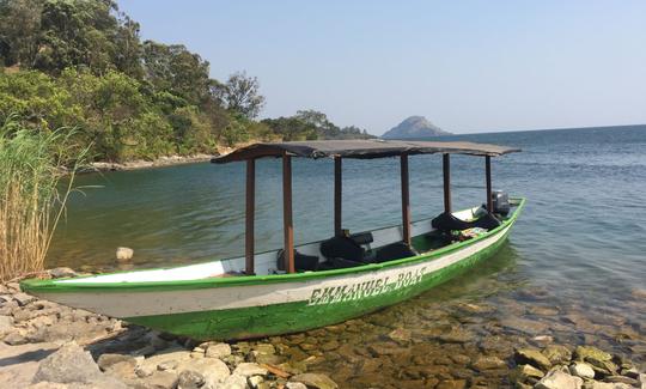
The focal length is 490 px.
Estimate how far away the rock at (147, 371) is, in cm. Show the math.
Edges: (136, 371), (157, 369)
Real size ≈ 28.2 cm
Size in pixels = √((157 − 136)² + (371 − 369)²) = 21 px
Distance = focal length × real size ÷ size in pixels = 490 × 28.2 ÷ 21 = 658.0 cm
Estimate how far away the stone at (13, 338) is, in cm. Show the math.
Edges: (0, 339), (25, 336)
Real size ≈ 40.5 cm
Size in pixels = √((25 − 0)² + (339 − 336)²) = 25 px
Distance = focal length × real size ÷ size in pixels = 490 × 40.5 ÷ 25 = 793.8 cm
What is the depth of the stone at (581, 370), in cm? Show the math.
Edges: (569, 366), (595, 374)
Real size ≈ 37.4 cm
Size in pixels = √((595 − 569)² + (374 − 366)²) = 27 px
Distance = focal length × real size ÷ size in pixels = 490 × 37.4 ÷ 27 = 678.7 cm
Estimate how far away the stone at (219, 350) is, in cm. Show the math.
Edges: (205, 350), (231, 350)
Real size ≈ 40.7 cm
Size in pixels = 231 − 205 = 26 px
Distance = focal length × real size ÷ size in pixels = 490 × 40.7 ÷ 26 = 767.0 cm
